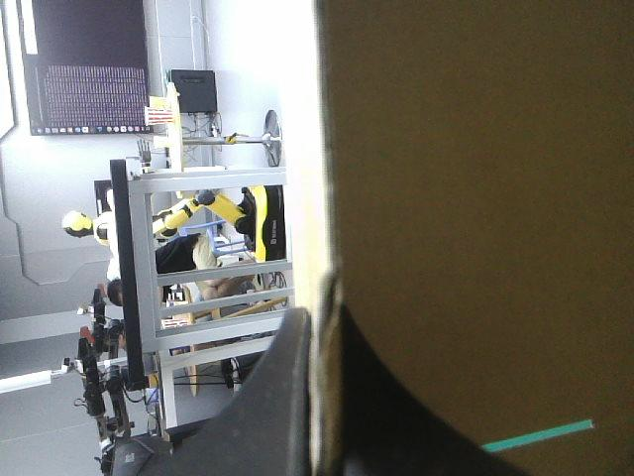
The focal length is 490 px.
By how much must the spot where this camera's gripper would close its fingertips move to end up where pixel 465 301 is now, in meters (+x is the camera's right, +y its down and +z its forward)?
(0.037, -0.009, 0.005)

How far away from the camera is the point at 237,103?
11.336 feet

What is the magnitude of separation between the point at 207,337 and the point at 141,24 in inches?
110.92

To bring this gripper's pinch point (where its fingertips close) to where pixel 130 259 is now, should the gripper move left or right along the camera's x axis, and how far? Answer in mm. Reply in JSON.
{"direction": "left", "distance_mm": 422}

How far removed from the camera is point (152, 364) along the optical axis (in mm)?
1142

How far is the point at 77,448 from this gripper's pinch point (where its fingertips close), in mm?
2650

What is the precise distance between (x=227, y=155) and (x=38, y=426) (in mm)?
1959

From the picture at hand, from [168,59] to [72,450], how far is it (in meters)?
2.46

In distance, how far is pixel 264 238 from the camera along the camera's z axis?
2.09 meters

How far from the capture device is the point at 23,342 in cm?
282.6

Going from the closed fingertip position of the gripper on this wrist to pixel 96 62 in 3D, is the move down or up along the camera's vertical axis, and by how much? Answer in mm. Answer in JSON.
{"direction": "up", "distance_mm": 999}

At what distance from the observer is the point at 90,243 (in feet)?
10.10

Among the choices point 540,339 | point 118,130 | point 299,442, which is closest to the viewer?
point 299,442

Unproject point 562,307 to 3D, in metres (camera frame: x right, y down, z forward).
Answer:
(0.065, 0.025, 0.130)

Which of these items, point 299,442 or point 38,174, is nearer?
point 299,442

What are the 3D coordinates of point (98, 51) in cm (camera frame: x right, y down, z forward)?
(-137.9, -104.6, 318.2)

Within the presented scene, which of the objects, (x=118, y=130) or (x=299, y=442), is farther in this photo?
(x=118, y=130)

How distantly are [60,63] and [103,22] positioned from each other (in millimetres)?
391

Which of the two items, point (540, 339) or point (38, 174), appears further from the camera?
point (38, 174)

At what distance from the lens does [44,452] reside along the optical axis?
2.27 m

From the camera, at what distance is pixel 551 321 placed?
130 millimetres

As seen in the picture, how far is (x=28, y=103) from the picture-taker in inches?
117.78

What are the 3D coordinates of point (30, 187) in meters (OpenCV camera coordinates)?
(-1.688, -0.153, 2.956)

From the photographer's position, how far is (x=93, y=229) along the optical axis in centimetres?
197.7

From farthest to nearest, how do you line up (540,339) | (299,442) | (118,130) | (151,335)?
(118,130) > (151,335) > (540,339) > (299,442)

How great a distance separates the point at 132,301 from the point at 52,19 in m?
2.67

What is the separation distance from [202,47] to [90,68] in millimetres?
789
